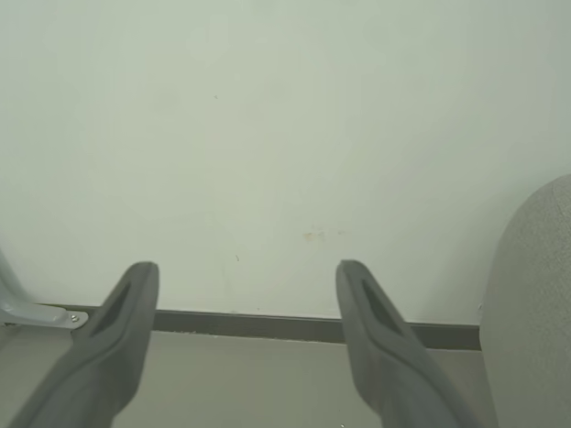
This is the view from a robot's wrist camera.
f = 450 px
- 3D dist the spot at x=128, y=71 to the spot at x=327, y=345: 0.525m
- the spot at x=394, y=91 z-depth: 0.555m
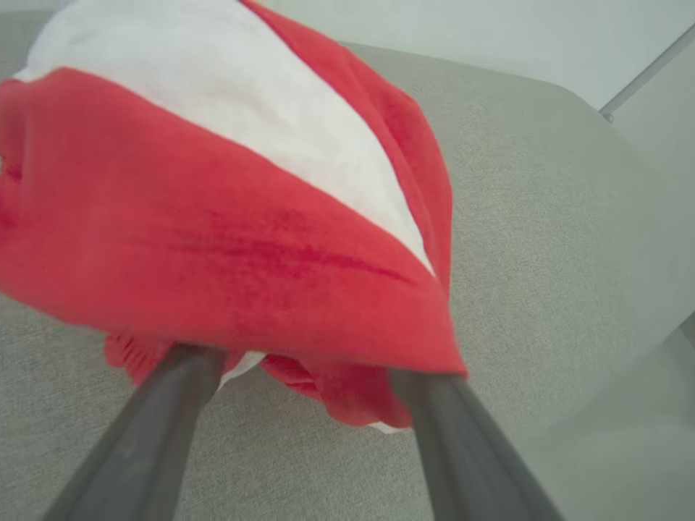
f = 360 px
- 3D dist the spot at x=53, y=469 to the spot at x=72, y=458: 0.008m
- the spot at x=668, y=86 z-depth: 0.866m
